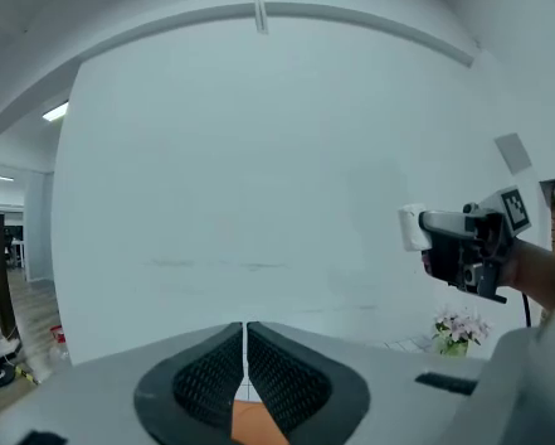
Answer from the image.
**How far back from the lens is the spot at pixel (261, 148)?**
0.611 metres

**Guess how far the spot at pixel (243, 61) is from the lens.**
0.617 metres

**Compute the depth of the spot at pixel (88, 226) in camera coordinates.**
0.547 metres

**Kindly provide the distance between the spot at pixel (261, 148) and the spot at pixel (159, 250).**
0.497 metres

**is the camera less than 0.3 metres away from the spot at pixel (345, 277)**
no

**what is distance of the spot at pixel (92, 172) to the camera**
0.554 metres

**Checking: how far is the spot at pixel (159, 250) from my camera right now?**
0.572 metres

